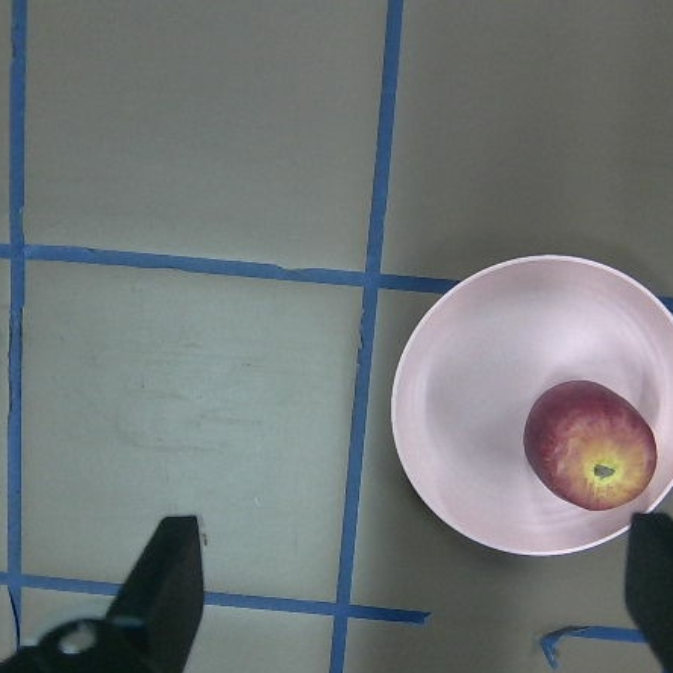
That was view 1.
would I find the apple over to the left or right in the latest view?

right

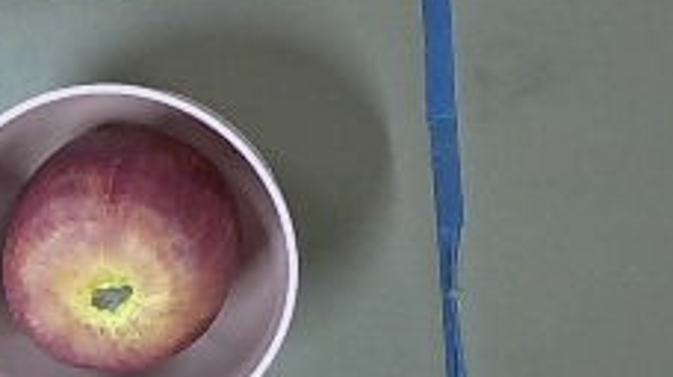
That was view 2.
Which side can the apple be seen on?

left

